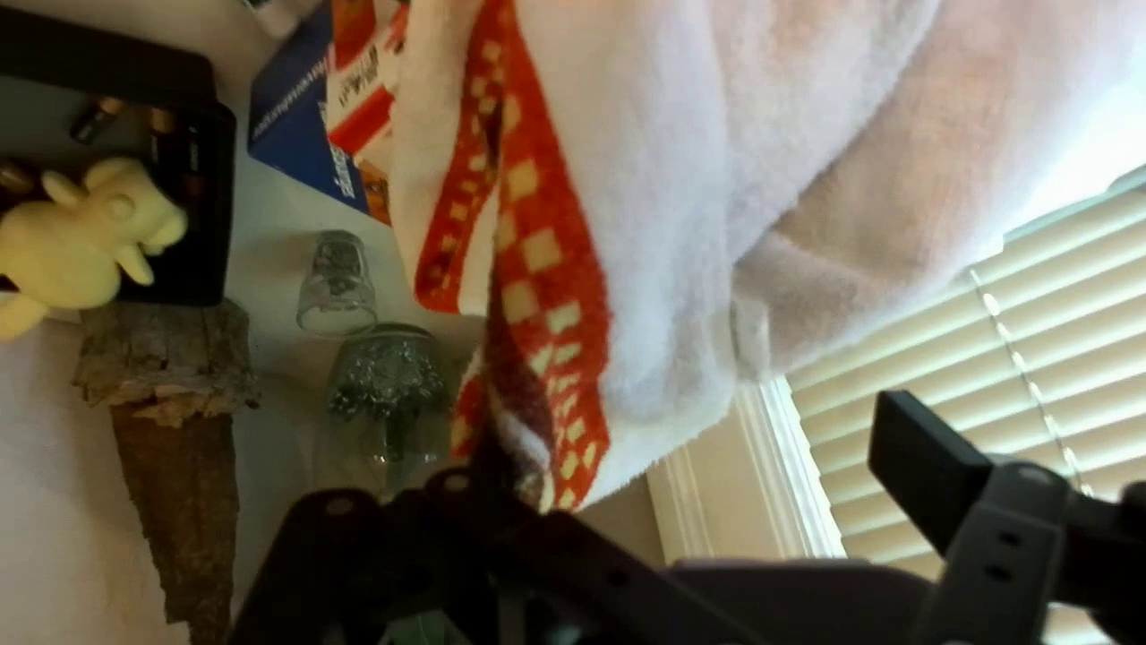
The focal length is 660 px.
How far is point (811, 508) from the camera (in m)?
0.410
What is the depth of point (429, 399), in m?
0.571
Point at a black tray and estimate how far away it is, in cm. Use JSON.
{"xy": [219, 206], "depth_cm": 35.1}
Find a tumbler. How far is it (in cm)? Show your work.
Pixel: (339, 282)
Edge pixels: (302, 284), (372, 284)
Size in pixels = 372 - 302 = 70 px
True size ≈ 4.5 cm
Depth = focal length × true size / size in pixels = 660 × 4.5 / 70 = 42.4 cm
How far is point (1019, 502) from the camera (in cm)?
10.8
